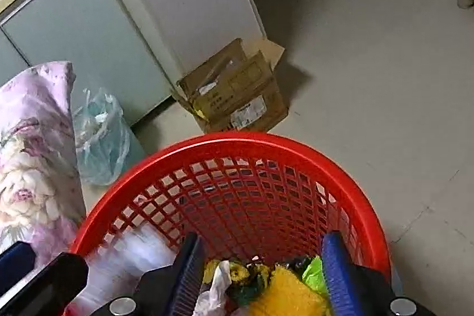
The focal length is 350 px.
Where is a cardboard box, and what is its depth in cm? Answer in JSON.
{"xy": [230, 92], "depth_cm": 99.5}
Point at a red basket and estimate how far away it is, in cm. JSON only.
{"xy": [261, 195], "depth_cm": 26.0}
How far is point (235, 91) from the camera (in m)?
1.00
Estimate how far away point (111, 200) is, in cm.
23.0
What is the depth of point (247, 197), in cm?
26.6
